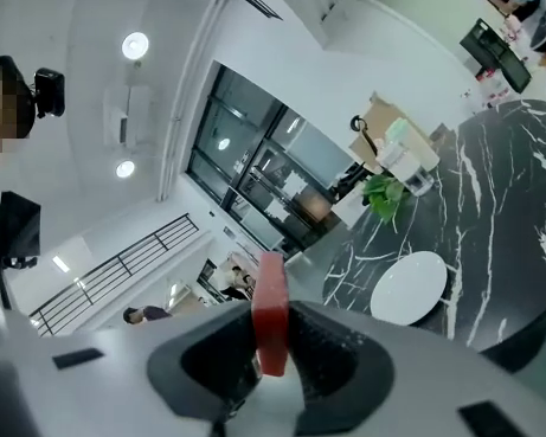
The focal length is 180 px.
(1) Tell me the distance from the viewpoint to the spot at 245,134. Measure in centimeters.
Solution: About 409 cm.
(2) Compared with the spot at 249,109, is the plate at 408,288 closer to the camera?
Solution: Yes.
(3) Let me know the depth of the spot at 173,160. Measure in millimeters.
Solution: About 4887 mm.
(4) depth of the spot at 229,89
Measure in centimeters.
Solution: About 372 cm.
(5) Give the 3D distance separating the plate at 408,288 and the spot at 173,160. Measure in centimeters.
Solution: About 597 cm.
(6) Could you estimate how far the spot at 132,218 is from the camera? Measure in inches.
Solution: About 191 in.
